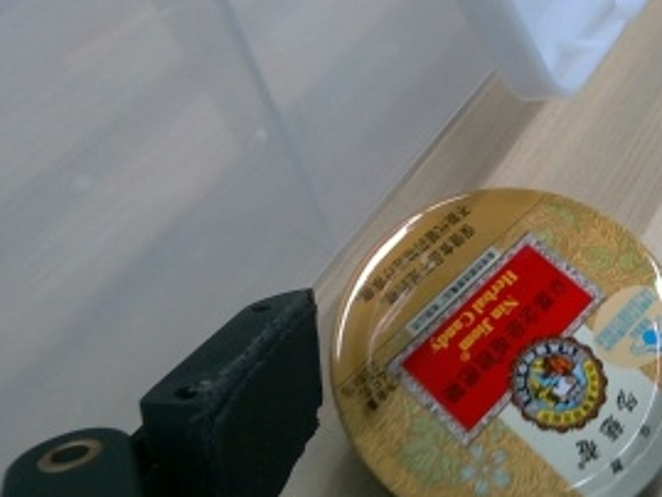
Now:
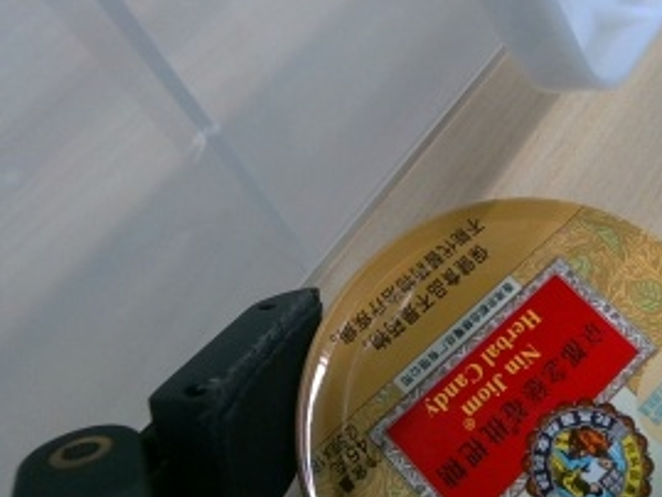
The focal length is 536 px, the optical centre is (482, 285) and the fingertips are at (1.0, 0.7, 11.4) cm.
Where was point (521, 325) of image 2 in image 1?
[502, 282]
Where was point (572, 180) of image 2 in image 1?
[549, 179]
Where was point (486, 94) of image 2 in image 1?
[477, 112]
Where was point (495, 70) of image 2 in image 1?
[482, 96]
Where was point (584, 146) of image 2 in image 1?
[557, 153]
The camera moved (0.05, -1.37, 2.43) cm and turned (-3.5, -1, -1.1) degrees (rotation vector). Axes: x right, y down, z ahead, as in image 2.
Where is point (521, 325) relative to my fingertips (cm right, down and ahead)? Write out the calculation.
Same point in image 1: (502, 282)
Lens distortion: small
With the camera's turn undone = (502, 282) rotated by (3.5, 1, 1.1) degrees = (512, 250)
Disparity in y = 250 − 325 = -75 px
Pixels from centre = 250 − 285 = -35 px
Depth = (focal length × move down − pixels from centre × move ahead) ÷ disparity = (536 × (-1.37) − (-35) × 2.43) ÷ (-75) = (-734.32 − (-85.05)) ÷ (-75) = -649.27 ÷ (-75) = 8.7 cm
Right of the camera = (x − centre x) × depth ÷ focal length = (521 − 482) × 8.7 ÷ 536 = 0.6 cm
Down from the camera = (y − centre y) × depth ÷ focal length = (325 − 285) × 8.7 ÷ 536 = 0.6 cm
From the fingertips = (right, down, depth) − fingertips = (0.6, 0.6, 8.7) − (1.0, 0.7, 11.4) = (-0.4, -0.1, -2.7) cm
If I closed now, would that point be between the fingertips? maybe
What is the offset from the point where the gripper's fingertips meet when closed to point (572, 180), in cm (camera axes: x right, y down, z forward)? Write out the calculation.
Same point in image 1: (549, 179)
Lens distortion: small
With the camera's turn undone = (549, 179) rotated by (3.5, 1, 1.1) degrees = (562, 146)
Disparity in y = 146 − 180 = -34 px
Pixels from centre = 146 − 285 = -139 px
Depth = (focal length × move down − pixels from centre × move ahead) ÷ disparity = (536 × (-1.37) − (-139) × 2.43) ÷ (-34) = (-734.32 − (-337.77)) ÷ (-34) = -396.55 ÷ (-34) = 11.7 cm
Right of the camera = (x − centre x) × depth ÷ focal length = (572 − 482) × 11.7 ÷ 536 = 2.0 cm
Down from the camera = (y − centre y) × depth ÷ focal length = (180 − 285) × 11.7 ÷ 536 = -2.3 cm
From the fingertips = (right, down, depth) − fingertips = (2.0, -2.3, 11.7) − (1.0, 0.7, 11.4) = (1.0, -3.0, 0.3) cm
If I closed now, would that point be between the fingertips? no
